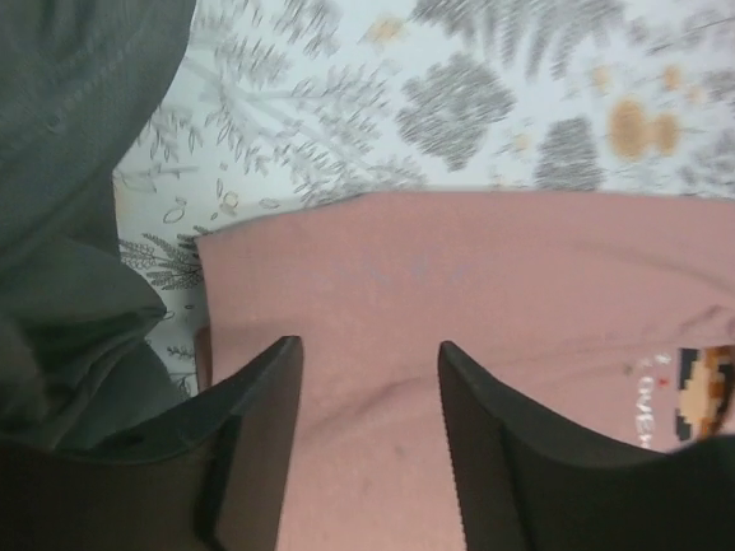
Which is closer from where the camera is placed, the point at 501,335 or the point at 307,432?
the point at 307,432

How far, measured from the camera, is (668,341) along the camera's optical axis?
35.4 cm

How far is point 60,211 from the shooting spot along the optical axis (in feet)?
0.387

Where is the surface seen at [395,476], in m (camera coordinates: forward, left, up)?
(0.252, -0.014, -0.103)

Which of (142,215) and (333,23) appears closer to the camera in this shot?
(142,215)

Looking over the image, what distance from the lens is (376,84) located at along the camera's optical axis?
0.236 metres

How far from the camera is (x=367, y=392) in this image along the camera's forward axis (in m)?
0.240

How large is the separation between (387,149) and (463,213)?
5.4 cm

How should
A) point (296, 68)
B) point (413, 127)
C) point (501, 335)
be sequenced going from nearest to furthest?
point (296, 68)
point (413, 127)
point (501, 335)

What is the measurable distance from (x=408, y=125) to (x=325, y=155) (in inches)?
1.87

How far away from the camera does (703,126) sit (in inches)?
14.25

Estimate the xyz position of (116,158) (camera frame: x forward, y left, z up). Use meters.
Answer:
(0.130, 0.065, 0.030)

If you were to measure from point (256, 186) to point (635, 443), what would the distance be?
0.314 meters

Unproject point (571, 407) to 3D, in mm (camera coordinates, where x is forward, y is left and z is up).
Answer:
(311, -129, -84)

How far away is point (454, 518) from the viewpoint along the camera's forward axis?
0.275m

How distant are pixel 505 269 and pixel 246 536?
22.2cm

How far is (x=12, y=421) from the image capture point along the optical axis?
0.379ft

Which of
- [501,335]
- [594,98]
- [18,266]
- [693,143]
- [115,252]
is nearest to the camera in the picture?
[18,266]

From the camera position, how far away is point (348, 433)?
23.7 cm

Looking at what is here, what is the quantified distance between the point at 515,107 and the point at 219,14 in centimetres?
16.0

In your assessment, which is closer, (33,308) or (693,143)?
(33,308)

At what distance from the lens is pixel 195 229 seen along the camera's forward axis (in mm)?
203

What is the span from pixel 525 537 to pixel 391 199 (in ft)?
0.640
